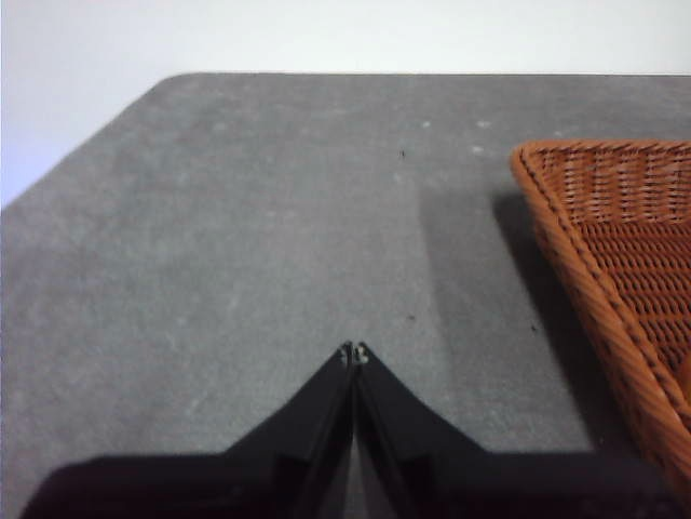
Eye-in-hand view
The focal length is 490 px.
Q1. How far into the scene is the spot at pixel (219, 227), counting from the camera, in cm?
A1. 38.1 cm

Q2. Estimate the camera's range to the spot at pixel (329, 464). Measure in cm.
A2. 9.2 cm

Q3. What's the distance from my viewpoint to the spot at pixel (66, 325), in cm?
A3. 29.5 cm

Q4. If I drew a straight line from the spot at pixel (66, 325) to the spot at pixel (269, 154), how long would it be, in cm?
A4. 26.0 cm

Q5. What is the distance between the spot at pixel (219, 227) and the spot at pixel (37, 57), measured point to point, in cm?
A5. 53.1 cm

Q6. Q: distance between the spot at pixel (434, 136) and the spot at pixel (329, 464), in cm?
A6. 47.6 cm

